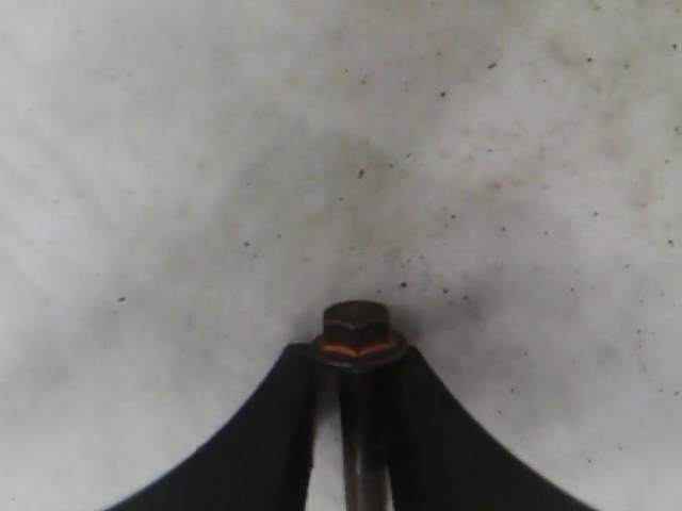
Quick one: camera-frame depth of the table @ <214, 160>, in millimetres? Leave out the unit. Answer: 115
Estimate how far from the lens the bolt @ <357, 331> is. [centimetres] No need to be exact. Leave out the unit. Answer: 10
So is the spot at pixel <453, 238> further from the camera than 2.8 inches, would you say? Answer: yes
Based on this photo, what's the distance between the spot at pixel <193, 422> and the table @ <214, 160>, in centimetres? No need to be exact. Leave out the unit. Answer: 6
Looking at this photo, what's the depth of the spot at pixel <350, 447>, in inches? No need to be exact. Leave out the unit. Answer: 4
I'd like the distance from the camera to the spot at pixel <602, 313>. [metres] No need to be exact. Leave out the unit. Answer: 0.12
